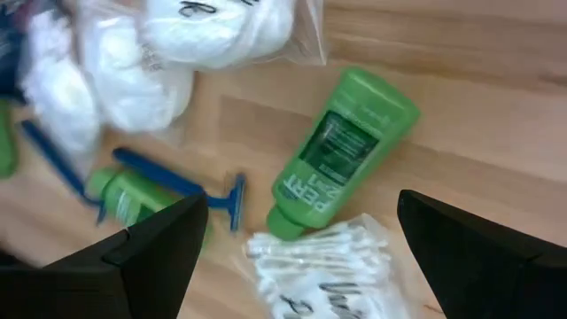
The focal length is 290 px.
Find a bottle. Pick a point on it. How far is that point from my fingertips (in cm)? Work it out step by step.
Where the fingertips would meet: pixel (309, 207), depth ≈ 10.9 cm
Bottle: pixel (368, 116), depth ≈ 11.6 cm
Ahead = object depth - fingertip depth = 11.6 - 10.9 = 0.7 cm
Right of the fingertips ≈ 2.5 cm
Down from the fingertips ≈ -3.5 cm
Distance = √(ahead² + right² + down²) = √(0.7² + 2.5² + (-3.5)²) = 4.4 cm
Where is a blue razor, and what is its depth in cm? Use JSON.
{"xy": [133, 159], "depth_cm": 21.6}
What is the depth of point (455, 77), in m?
0.12
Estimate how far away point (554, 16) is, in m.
0.11
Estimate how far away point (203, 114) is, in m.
0.18
